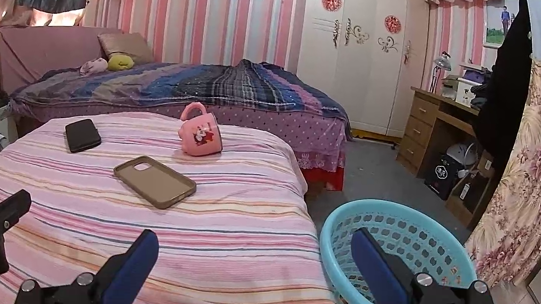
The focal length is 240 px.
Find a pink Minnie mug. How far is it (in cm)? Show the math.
Position in the image: (200, 135)
Edge pixels: (178, 134), (217, 124)
Apparent span = √((217 − 178)² + (134 − 124)²) = 40 px
Actual span ≈ 7.5 cm
Depth = focal length × actual span ÷ apparent span = 240 × 7.5 ÷ 40 = 45.0 cm
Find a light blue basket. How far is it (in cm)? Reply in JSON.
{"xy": [404, 231], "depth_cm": 33.6}
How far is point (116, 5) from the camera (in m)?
2.215
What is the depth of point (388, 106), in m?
2.334
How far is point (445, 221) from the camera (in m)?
1.114
